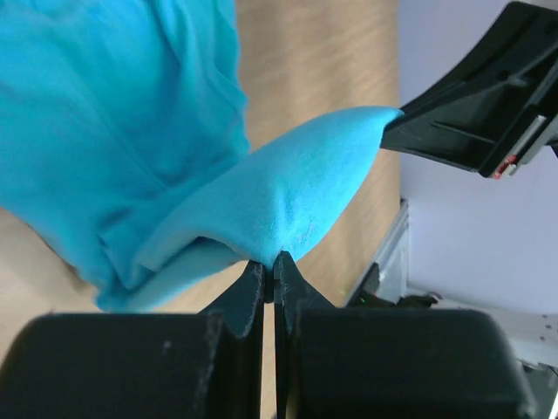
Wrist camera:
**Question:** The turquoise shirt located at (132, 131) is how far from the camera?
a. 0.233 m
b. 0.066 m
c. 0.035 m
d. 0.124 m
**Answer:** a.

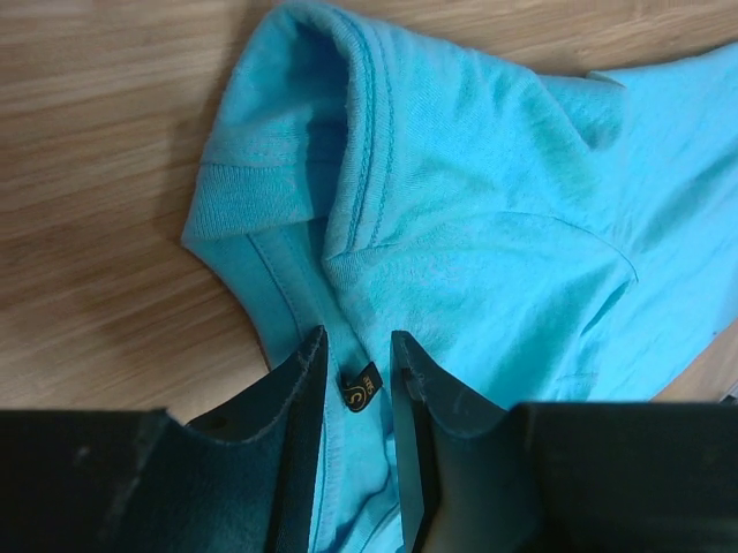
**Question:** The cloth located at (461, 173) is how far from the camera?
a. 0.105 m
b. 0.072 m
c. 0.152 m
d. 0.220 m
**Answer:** c.

